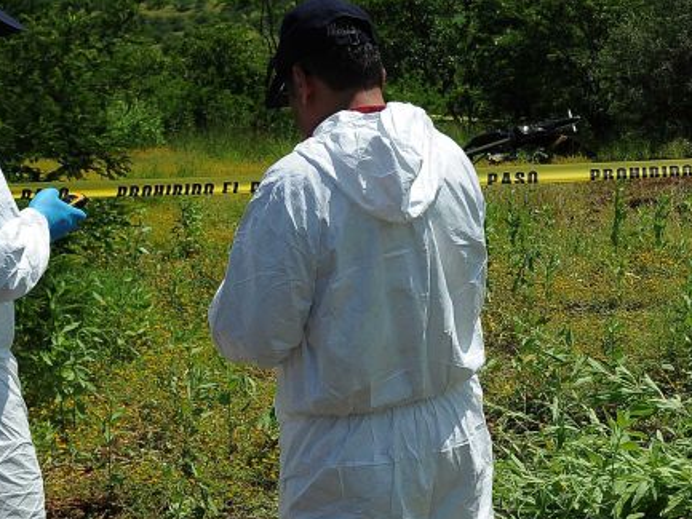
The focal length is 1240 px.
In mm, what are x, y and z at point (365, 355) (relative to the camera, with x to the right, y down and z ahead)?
(42, 195, 2515)

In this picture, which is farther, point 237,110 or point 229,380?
point 237,110

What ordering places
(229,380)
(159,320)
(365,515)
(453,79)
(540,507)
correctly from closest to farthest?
1. (365,515)
2. (540,507)
3. (229,380)
4. (159,320)
5. (453,79)

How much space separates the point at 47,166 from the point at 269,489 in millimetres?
3180

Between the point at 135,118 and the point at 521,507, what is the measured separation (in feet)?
12.0

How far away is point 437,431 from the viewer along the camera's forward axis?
2.60 metres

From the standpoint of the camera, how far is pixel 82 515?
4872mm

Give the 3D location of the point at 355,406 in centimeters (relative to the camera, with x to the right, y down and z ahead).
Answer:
(2, 30, 255)

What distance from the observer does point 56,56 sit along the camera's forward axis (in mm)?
6251

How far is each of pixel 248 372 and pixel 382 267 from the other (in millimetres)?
3711

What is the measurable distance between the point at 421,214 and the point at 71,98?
13.4 feet

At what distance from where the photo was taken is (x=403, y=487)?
100 inches

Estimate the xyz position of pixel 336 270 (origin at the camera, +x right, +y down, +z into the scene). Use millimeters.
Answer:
(-16, 23, 2535)

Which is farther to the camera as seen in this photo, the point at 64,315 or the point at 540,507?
the point at 64,315

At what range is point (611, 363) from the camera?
547 centimetres

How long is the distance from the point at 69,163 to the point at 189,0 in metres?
52.7

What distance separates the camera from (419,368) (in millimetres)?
2581

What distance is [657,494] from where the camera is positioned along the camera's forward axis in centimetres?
421

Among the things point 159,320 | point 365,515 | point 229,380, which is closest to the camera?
point 365,515

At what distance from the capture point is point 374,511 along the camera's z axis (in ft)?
8.33

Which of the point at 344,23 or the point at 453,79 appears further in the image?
the point at 453,79

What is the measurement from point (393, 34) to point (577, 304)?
13.2m

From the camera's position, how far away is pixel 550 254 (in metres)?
7.84
